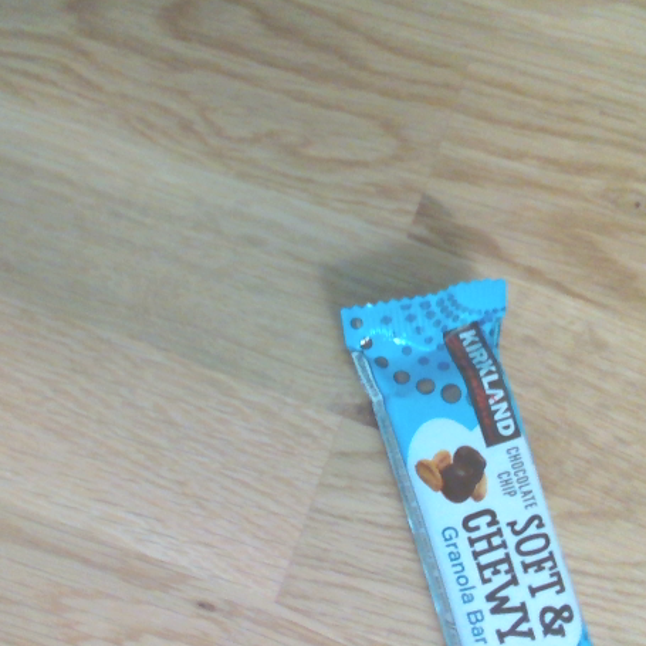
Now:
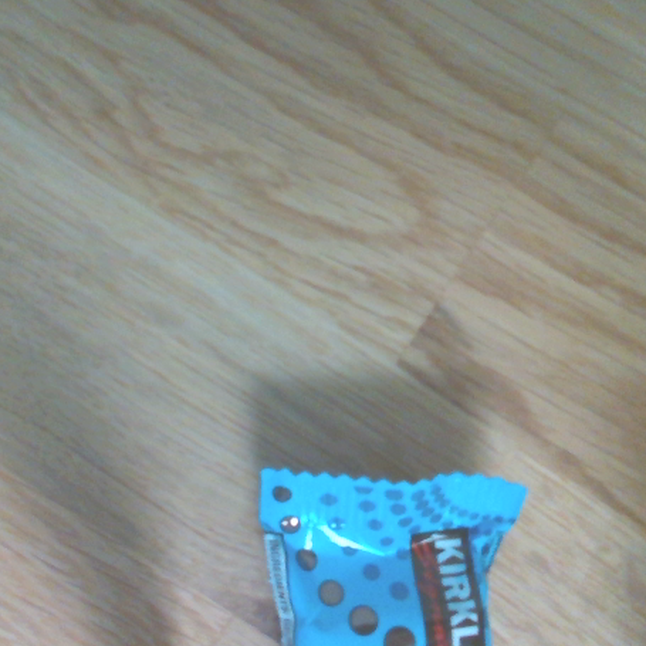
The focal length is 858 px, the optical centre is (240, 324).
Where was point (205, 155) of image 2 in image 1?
[255, 137]
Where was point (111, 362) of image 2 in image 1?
[227, 277]
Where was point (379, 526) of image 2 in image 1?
[421, 330]
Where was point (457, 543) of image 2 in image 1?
[473, 332]
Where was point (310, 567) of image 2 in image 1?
[384, 365]
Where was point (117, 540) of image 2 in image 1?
[257, 386]
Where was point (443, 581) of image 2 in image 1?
[470, 355]
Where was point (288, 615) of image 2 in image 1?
[378, 397]
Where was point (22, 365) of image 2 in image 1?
[173, 291]
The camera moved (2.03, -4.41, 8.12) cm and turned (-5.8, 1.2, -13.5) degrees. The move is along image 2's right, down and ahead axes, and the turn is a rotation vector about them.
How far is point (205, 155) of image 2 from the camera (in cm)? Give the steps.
In image 1: (255, 137)
Lens distortion: small
Without the rotation = (255, 137) rotated by (5.8, -1.2, 13.5) degrees = (292, 51)
Shift in y = 51 - 155 = -104 px
Pixels from centre = 51 - 324 = -273 px
Depth = (focal length * move down - pixels from centre * move ahead) / shift = (858 * (-4.41) - (-273) * 8.12) / (-104) = (-3783.78 - (-2216.76)) / (-104) = -1567.02 / (-104) = 15.1 cm
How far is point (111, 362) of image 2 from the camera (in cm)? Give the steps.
In image 1: (227, 277)
Lens distortion: small
Without the rotation = (227, 277) rotated by (5.8, -1.2, 13.5) degrees = (231, 186)
Shift in y = 186 - 362 = -176 px
Pixels from centre = 186 - 324 = -138 px
Depth = (focal length * move down - pixels from centre * move ahead) / shift = (858 * (-4.41) - (-138) * 8.12) / (-176) = (-3783.78 - (-1120.56)) / (-176) = -2663.22 / (-176) = 15.1 cm
